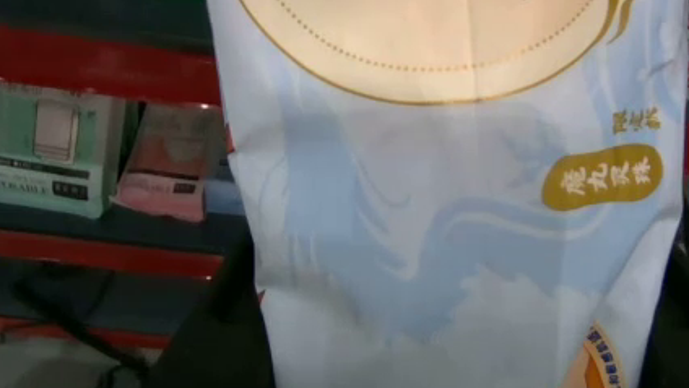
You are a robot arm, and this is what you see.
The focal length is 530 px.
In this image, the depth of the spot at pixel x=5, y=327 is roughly 1155 mm.
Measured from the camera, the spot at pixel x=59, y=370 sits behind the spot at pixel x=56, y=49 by 790 mm.
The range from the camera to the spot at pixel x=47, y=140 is 726 mm.
